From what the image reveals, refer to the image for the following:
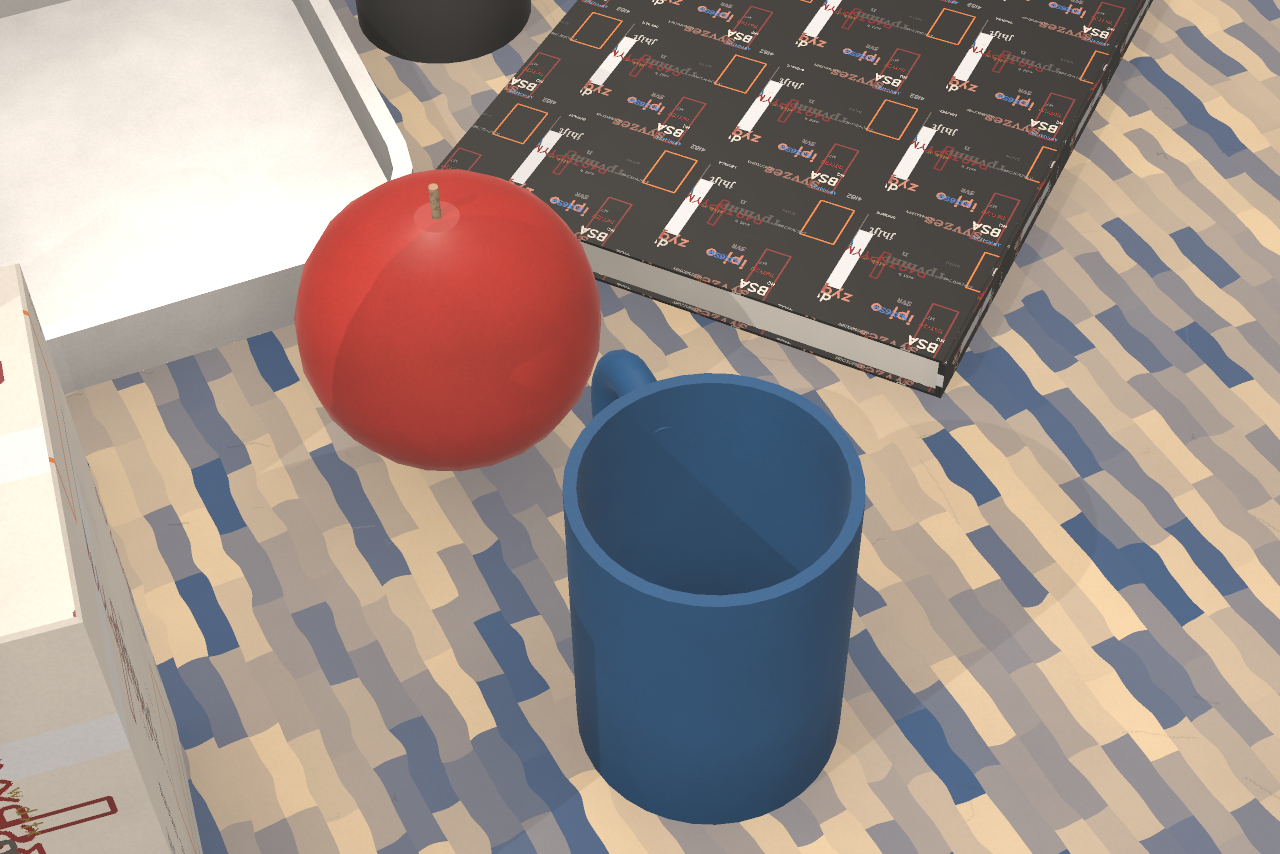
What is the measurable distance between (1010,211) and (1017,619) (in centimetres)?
14.0

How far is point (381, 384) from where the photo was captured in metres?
0.505

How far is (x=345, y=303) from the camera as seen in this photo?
0.506 meters

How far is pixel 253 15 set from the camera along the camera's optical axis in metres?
0.685

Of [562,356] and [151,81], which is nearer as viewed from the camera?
[562,356]

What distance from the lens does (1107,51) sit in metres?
0.647

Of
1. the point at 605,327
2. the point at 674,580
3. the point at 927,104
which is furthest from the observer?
the point at 927,104

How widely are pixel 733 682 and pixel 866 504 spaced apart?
0.400 feet

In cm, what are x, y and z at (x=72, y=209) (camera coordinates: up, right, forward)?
(6.8, -17.6, 62.1)

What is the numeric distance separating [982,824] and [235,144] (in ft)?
1.067

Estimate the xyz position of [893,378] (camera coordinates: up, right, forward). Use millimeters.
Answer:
(14, 73, 573)

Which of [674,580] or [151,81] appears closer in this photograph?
[674,580]

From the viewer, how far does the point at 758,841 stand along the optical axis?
1.562ft

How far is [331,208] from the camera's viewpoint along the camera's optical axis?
62.0cm

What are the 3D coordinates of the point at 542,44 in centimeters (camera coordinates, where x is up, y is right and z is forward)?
(12.5, -3.2, 65.3)

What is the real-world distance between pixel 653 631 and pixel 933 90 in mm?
275

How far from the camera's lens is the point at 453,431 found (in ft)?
1.677

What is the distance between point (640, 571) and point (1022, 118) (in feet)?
0.720

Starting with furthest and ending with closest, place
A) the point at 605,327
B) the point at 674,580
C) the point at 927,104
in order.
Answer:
the point at 927,104, the point at 605,327, the point at 674,580

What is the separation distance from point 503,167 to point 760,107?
0.085m

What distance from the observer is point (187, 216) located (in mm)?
619

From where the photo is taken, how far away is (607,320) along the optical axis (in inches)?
23.27

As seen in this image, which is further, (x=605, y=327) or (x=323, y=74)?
(x=323, y=74)
